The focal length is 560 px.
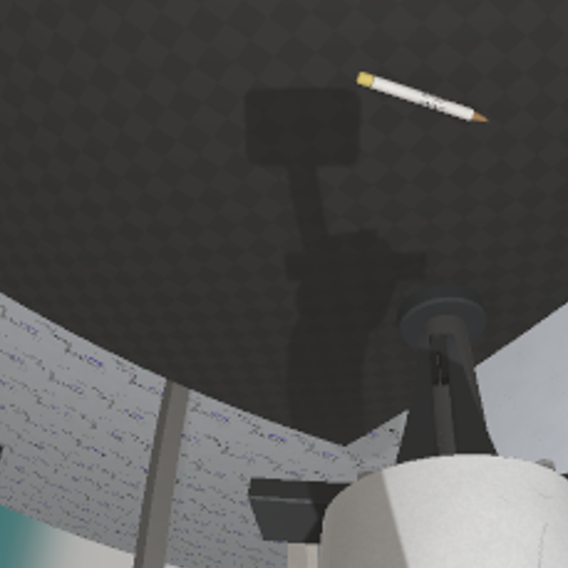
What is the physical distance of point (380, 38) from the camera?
35.3 cm

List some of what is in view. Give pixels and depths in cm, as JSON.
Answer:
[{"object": "pen", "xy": [417, 97], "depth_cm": 37.4}]

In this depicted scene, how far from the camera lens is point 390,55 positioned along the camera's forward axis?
0.361m

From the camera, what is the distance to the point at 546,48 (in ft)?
1.117

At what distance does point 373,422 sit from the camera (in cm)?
73.0

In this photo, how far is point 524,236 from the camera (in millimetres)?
474

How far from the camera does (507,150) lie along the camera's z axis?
1.338ft

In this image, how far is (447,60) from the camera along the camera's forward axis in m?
0.359
